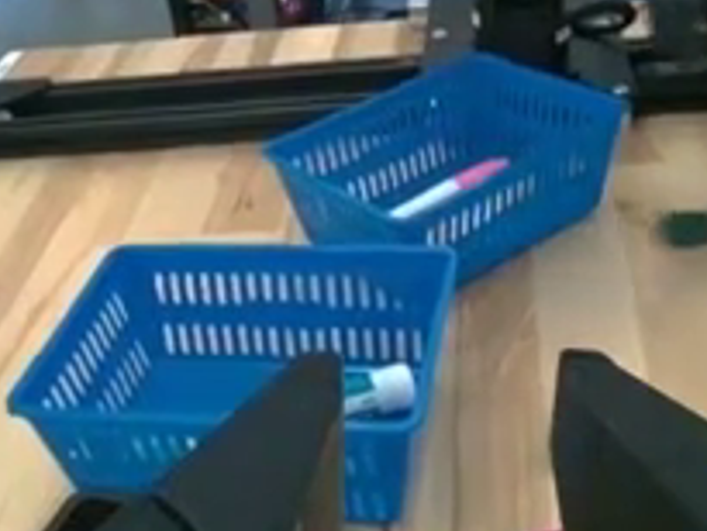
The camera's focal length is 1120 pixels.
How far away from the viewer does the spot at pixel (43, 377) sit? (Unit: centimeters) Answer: Somewhere near 42.2 centimeters.
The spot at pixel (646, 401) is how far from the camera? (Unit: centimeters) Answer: That's 9.3 centimeters.
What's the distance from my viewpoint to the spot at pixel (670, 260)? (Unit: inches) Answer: I'd estimate 20.9 inches.
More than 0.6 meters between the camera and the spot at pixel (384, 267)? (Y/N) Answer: N
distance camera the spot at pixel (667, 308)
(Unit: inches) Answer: Looks like 19.7 inches.
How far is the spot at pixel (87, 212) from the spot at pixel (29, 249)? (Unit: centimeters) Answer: About 4.4 centimeters.
